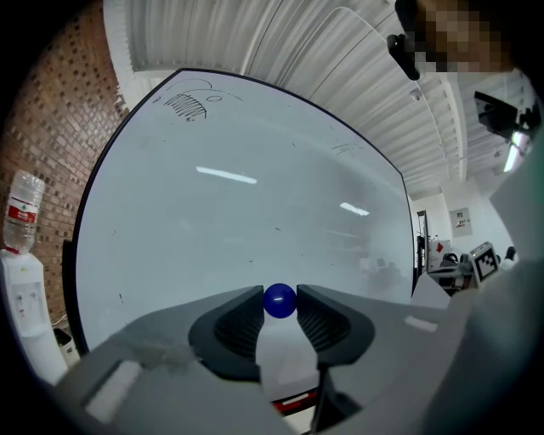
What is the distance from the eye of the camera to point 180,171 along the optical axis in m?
0.19

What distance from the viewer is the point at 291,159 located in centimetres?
27.5

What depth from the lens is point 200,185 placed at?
199 mm

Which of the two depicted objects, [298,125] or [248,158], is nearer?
[248,158]

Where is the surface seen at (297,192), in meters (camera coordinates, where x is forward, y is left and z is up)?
(0.264, -0.048, 0.057)

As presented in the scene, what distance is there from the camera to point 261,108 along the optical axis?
0.27 metres

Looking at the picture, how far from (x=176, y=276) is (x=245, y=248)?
12.2cm

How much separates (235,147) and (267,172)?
0.277ft

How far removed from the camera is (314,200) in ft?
0.91

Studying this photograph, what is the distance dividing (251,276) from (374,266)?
373mm

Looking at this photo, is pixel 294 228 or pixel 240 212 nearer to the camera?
pixel 240 212

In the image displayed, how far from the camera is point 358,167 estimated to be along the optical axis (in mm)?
374

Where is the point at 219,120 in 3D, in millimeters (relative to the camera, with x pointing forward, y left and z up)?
(229, 120, 219)

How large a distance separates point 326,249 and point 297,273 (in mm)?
89

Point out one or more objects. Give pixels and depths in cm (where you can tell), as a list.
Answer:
- small blue ball magnet [280, 302]
- whiteboard [238, 222]: 21.3 cm

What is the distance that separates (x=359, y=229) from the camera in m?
0.32

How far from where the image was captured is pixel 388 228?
0.39 m

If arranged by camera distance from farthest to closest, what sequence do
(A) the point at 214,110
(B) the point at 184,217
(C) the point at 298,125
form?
(C) the point at 298,125, (A) the point at 214,110, (B) the point at 184,217
